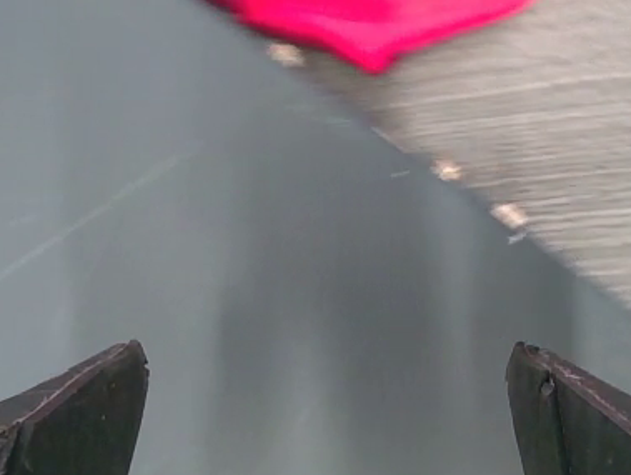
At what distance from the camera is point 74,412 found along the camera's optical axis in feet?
0.36

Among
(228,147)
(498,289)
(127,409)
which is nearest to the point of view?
(127,409)

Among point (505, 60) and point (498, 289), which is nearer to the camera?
point (498, 289)

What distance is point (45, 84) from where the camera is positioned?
216 mm

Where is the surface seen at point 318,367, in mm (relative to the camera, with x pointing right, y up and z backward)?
(1, -38, -186)

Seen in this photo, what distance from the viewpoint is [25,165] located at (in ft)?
0.71

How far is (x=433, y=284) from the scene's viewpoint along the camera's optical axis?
0.18 meters

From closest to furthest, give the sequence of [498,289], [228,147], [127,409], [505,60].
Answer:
[127,409], [498,289], [228,147], [505,60]

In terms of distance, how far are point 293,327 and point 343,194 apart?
0.04 metres

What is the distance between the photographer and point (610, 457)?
0.305 feet

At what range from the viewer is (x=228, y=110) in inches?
7.88

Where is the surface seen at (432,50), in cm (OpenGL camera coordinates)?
(4.0, 6.4, -22.9)

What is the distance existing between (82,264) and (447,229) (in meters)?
0.11

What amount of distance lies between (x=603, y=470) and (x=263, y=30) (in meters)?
0.19

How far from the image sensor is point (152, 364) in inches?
7.78

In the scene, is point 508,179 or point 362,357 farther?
point 508,179

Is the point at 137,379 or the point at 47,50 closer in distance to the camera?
the point at 137,379

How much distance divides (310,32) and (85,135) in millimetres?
80

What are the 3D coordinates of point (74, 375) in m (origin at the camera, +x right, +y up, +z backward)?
(-0.044, -0.025, -0.119)

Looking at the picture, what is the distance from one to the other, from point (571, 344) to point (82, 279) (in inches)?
5.78

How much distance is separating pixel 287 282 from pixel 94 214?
0.07m

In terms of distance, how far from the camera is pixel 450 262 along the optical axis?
0.18 meters

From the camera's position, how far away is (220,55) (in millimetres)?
203
